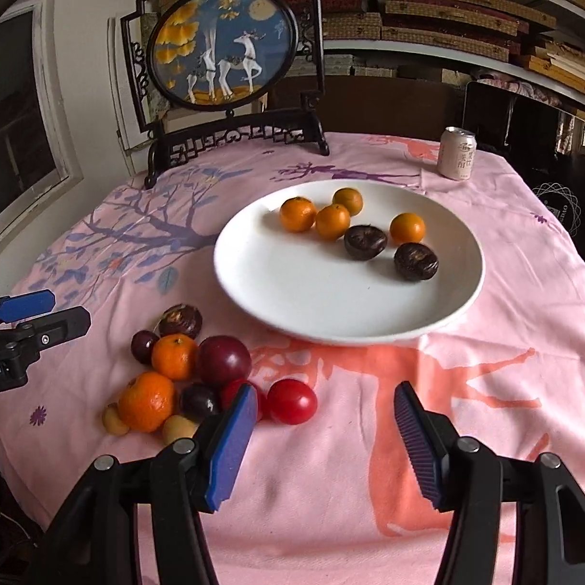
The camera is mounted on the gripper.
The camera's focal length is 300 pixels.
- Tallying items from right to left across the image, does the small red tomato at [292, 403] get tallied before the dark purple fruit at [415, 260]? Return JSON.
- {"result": "no"}
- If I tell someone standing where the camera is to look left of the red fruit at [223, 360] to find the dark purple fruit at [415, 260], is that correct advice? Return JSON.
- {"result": "no"}
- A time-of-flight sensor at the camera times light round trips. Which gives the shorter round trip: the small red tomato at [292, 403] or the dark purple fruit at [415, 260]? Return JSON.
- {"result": "the small red tomato"}
